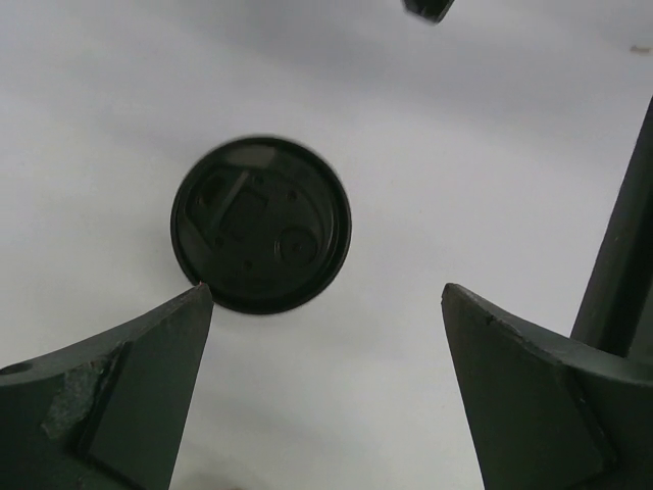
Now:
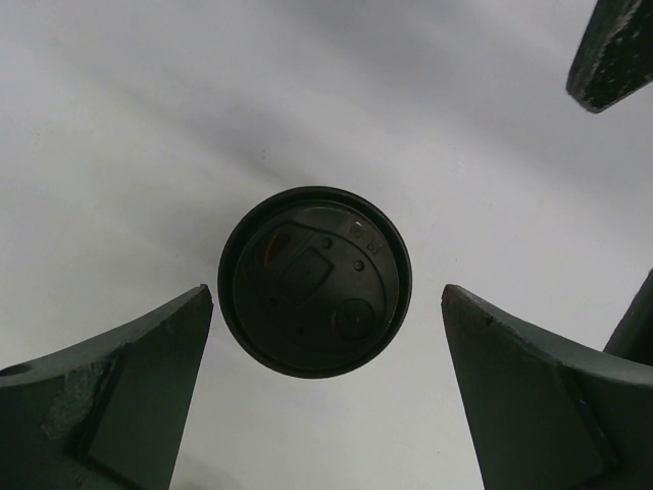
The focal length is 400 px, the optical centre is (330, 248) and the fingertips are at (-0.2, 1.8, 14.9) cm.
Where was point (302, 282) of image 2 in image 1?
[241, 219]
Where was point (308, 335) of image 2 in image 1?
[256, 267]
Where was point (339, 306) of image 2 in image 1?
[279, 237]
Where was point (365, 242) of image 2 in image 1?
[293, 172]
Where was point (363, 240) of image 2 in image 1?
[291, 170]
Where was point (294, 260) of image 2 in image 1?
[231, 201]
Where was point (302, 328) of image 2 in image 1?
[249, 261]
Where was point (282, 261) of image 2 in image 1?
[220, 204]
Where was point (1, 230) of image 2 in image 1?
out of view
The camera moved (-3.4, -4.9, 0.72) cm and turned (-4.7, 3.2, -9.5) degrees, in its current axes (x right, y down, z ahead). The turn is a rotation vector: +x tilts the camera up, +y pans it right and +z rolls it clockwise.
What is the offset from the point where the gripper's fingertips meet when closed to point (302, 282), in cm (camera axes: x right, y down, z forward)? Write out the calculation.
Same point in image 1: (241, 219)
Lens distortion: small
Corrected for the turn = (241, 219) rotated by (4.7, -3.2, 9.5) degrees = (225, 169)
Shift in y = 169 - 282 = -113 px
Pixels from centre = 169 - 248 = -79 px
Depth = (focal length * move down - pixels from centre * move ahead) / shift = (400 * (-4.9) - (-79) * 0.72) / (-113) = (-1960 - (-56.88)) / (-113) = -1903.12 / (-113) = 16.8 cm
Right of the camera = (x - centre x) * depth / focal length = (302 - 330) * 16.8 / 400 = -1.2 cm
Down from the camera = (y - centre y) * depth / focal length = (282 - 248) * 16.8 / 400 = 1.4 cm
From the fingertips = (right, down, depth) - fingertips = (-1.2, 1.4, 16.8) - (-0.2, 1.8, 14.9) = (-1.0, -0.4, 1.9) cm
If I closed now, would that point be between the fingertips? maybe
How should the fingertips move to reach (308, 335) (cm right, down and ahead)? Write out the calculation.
Same point in image 1: (256, 267)
Lens distortion: small
Corrected for the turn = (256, 267) rotated by (4.7, -3.2, 9.5) degrees = (233, 220)
Shift in y = 220 - 335 = -115 px
Pixels from centre = 220 - 248 = -28 px
Depth = (focal length * move down - pixels from centre * move ahead) / shift = (400 * (-4.9) - (-28) * 0.72) / (-115) = (-1960 - (-20.16)) / (-115) = -1939.84 / (-115) = 16.9 cm
Right of the camera = (x - centre x) * depth / focal length = (308 - 330) * 16.9 / 400 = -0.9 cm
Down from the camera = (y - centre y) * depth / focal length = (335 - 248) * 16.9 / 400 = 3.7 cm
From the fingertips = (right, down, depth) - fingertips = (-0.9, 3.7, 16.9) - (-0.2, 1.8, 14.9) = (-0.7, 1.9, 2.0) cm
If I closed now, would that point be between the fingertips? no
